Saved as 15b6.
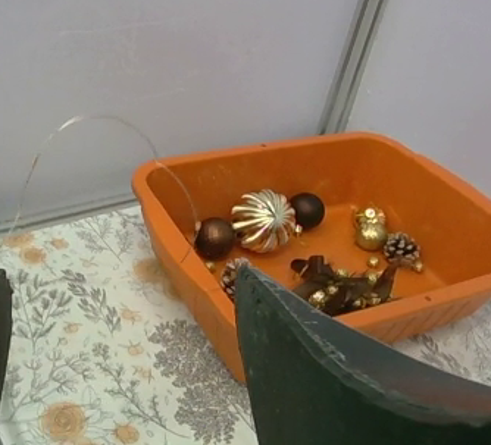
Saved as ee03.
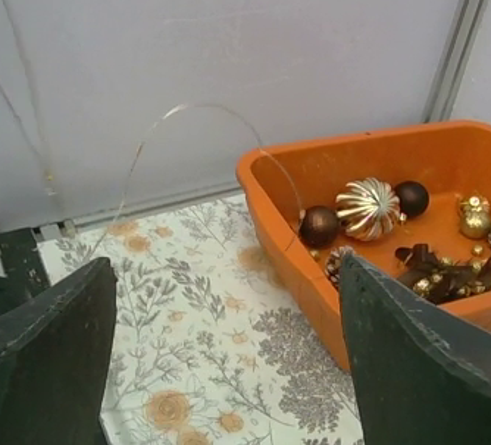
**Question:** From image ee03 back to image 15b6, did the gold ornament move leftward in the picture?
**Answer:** yes

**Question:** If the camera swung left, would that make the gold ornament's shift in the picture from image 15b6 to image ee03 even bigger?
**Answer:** yes

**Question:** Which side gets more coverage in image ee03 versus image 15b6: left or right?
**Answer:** left

